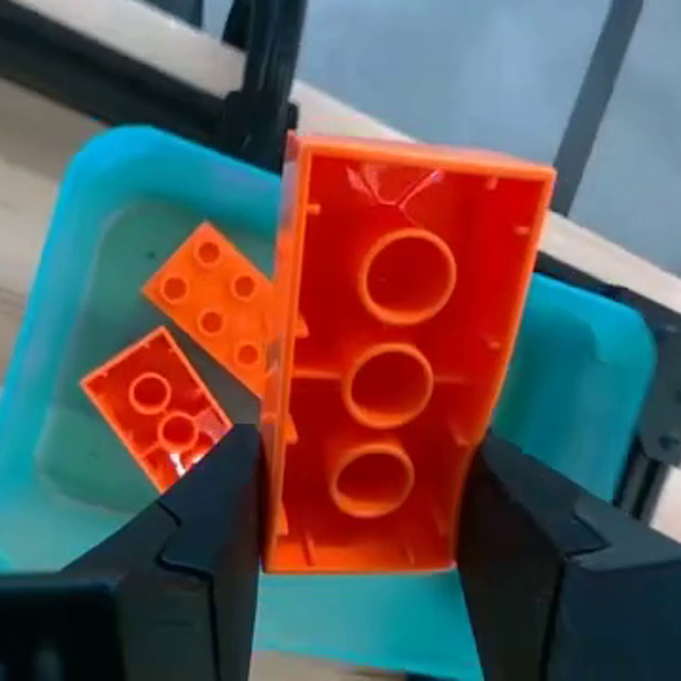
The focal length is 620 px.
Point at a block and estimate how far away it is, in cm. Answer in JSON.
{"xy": [413, 218], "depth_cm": 8.0}
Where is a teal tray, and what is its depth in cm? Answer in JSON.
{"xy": [59, 485], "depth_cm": 21.7}
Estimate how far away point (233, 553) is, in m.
0.07
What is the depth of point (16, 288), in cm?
20.9
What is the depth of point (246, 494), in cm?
8.0
